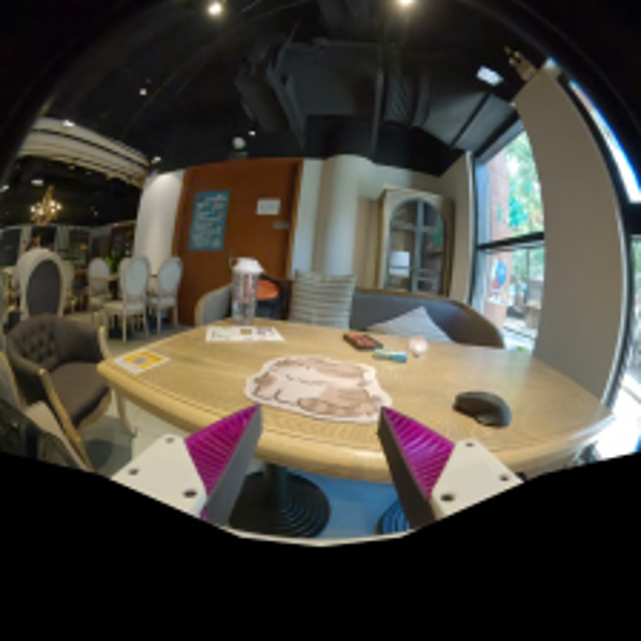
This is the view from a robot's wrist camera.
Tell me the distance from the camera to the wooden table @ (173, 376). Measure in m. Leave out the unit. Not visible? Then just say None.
0.39
